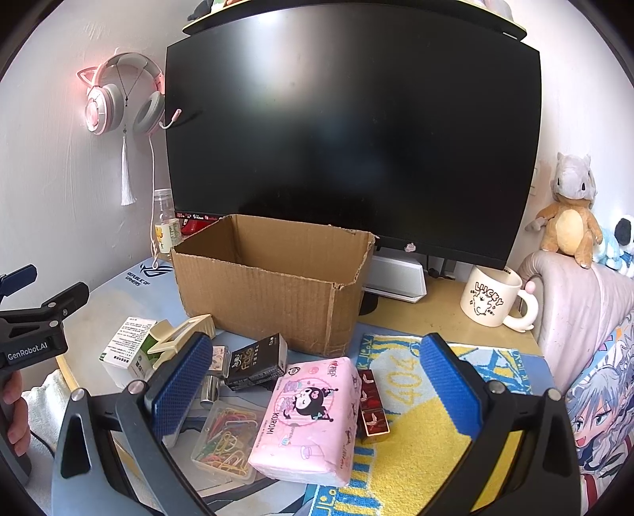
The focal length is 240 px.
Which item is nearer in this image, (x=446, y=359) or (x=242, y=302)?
(x=446, y=359)

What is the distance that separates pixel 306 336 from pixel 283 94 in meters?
0.31

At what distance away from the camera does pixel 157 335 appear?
21.4 cm

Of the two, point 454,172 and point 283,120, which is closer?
point 454,172

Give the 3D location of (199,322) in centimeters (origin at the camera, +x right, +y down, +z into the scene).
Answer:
(-13.2, 6.5, 25.1)

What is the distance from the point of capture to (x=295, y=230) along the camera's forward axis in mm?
367

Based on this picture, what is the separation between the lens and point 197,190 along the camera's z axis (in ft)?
1.29

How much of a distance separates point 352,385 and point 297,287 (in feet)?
0.33

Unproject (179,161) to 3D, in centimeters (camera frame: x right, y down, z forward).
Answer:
(-25.1, -19.0, 37.2)

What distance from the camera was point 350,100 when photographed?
260mm

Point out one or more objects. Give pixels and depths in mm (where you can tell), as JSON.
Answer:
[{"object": "black packet", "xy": [258, 363], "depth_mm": 208}, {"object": "empty cardboard box", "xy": [274, 286], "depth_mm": 229}, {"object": "cream clip", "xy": [182, 337]}, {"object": "pink tissue pack", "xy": [313, 417], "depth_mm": 150}, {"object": "mug", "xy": [489, 296], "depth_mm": 307}, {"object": "dark curved monitor", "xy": [353, 135], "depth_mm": 284}]

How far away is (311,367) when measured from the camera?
0.660 ft

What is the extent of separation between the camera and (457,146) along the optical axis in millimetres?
249

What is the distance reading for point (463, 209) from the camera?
289 mm

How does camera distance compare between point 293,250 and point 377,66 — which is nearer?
point 377,66

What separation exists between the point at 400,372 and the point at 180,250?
30.7cm

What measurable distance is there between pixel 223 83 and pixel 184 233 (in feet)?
1.25

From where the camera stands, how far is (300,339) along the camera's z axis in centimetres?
25.4
